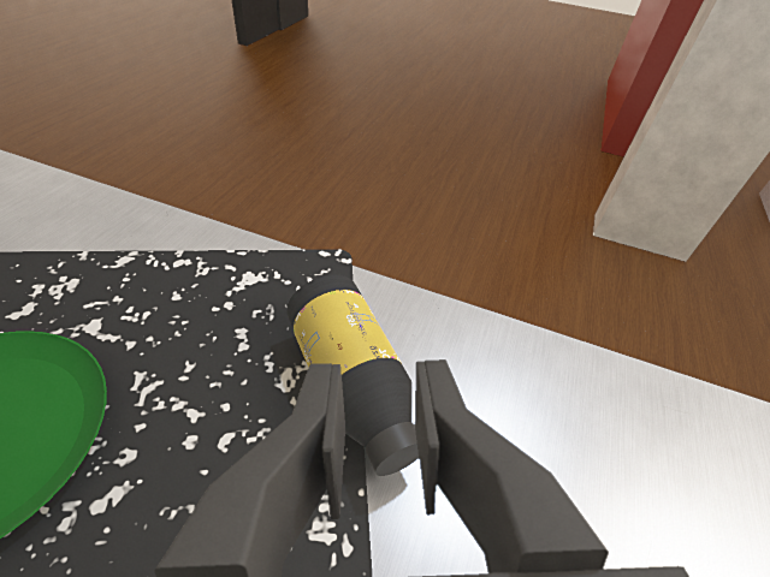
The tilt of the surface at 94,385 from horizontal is 32 deg.
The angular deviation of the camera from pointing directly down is 44 deg.
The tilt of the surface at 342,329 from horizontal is 9 deg.
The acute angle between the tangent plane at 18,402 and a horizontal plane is 0 deg.
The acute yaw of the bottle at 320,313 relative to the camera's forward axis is 30 deg.
